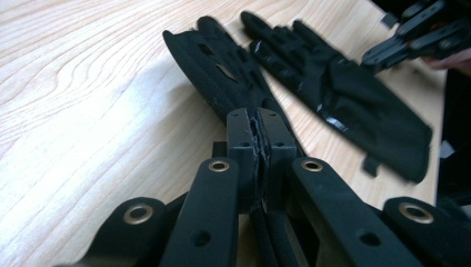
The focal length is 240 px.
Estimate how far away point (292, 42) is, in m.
0.233
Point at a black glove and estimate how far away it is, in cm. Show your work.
Pixel: (340, 91)
Opposite edges: (275, 26), (424, 175)
Size in the image = sqrt((424 - 275)^2 + (175 - 26)^2) = 211 px
Real size: about 19.4 cm
Distance from the camera = focal length * real size / size in the image = 240 * 19.4 / 211 = 22.1 cm
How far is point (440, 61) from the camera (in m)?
0.252
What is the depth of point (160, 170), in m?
0.143
